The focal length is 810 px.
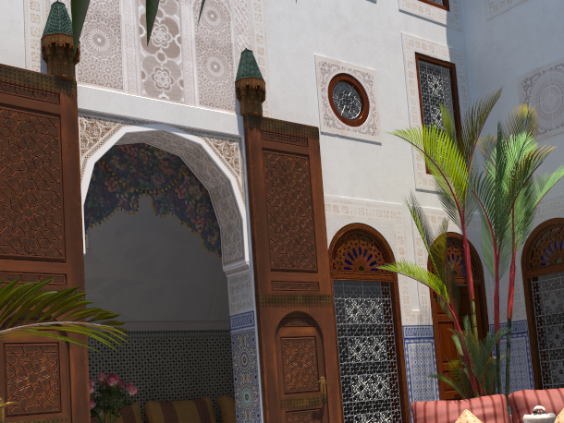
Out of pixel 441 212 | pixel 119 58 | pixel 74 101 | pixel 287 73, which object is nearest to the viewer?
pixel 74 101

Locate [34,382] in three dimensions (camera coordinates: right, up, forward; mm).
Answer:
(-1204, -840, 4001)

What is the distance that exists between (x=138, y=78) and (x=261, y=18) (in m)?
1.07

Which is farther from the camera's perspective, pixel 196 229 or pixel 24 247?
pixel 196 229

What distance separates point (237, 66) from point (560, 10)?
2535 millimetres

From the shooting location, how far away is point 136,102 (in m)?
4.77

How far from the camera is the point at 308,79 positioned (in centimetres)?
563

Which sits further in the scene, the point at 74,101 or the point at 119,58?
the point at 119,58

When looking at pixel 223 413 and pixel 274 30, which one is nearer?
pixel 274 30

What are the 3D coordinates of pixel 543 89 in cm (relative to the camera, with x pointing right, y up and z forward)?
(197, 92, 609)

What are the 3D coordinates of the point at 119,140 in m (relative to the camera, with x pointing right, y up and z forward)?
(-0.94, 0.40, 4.86)

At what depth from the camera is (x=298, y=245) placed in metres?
5.17

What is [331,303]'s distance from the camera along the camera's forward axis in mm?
5218

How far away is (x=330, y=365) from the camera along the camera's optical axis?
510 cm

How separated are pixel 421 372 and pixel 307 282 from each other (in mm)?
1192

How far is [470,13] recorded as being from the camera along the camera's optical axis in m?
6.77

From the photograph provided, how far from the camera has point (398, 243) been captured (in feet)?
19.0

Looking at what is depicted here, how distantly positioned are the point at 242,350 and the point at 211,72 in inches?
68.0

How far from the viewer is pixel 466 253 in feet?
17.2

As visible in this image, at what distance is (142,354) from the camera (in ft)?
22.8

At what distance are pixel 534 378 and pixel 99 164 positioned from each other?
348 cm

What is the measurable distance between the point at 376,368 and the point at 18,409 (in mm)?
5140

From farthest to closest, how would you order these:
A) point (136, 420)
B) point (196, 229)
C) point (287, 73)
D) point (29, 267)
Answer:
point (136, 420), point (287, 73), point (196, 229), point (29, 267)
